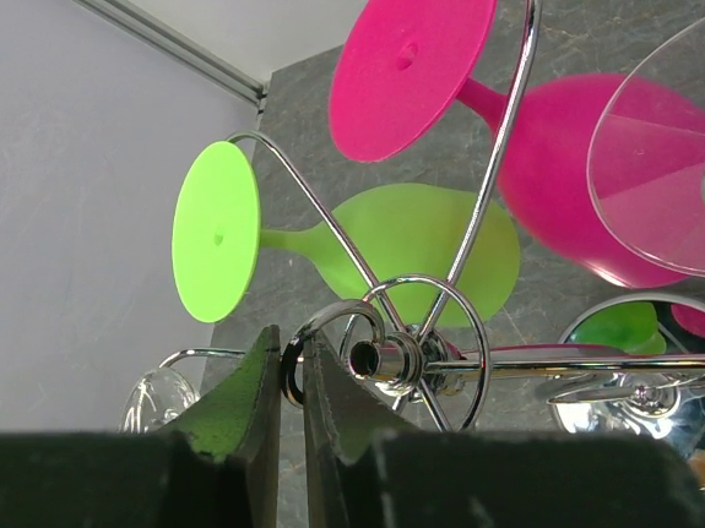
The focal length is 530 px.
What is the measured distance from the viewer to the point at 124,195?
2.527ft

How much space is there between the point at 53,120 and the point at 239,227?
64.3 centimetres

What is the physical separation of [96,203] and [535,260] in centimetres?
59.5

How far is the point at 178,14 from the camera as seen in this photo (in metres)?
0.765

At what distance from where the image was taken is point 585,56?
1.714 feet

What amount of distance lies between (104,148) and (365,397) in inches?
30.51

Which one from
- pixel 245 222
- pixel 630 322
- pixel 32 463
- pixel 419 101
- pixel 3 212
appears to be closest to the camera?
pixel 32 463

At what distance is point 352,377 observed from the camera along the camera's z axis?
0.339 ft

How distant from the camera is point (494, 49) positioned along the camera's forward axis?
1.948 feet

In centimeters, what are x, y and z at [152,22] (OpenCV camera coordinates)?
(-30.3, -36.7, 78.0)

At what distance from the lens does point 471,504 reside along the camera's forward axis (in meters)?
0.032

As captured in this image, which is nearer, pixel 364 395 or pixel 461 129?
pixel 364 395

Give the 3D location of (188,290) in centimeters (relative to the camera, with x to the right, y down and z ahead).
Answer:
(-7.1, 1.2, 22.2)

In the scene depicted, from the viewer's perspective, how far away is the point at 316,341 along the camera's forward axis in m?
0.127

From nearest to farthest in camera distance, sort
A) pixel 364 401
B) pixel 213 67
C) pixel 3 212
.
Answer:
pixel 364 401 → pixel 3 212 → pixel 213 67

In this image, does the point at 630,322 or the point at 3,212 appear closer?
the point at 630,322

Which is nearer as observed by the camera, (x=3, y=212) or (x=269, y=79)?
(x=3, y=212)

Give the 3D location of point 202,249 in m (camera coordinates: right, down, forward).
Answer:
(-0.064, -0.006, 0.220)

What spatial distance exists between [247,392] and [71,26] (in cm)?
80.9

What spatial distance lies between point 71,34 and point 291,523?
71.3 cm

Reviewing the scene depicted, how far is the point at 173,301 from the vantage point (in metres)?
0.830

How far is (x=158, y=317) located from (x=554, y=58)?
0.638 meters

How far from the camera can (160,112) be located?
81.5 cm
